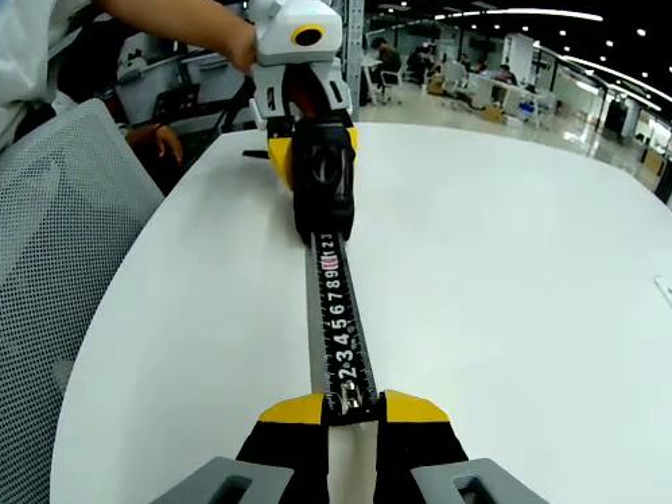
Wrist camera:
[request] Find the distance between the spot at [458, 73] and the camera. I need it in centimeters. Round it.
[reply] 405 cm
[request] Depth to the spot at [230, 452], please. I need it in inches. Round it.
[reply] 4 in
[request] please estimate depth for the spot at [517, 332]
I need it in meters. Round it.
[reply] 0.16 m
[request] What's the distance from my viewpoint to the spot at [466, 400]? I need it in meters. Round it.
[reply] 0.13 m
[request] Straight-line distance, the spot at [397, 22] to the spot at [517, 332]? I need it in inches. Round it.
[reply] 243 in
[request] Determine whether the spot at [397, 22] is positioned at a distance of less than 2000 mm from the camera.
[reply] No
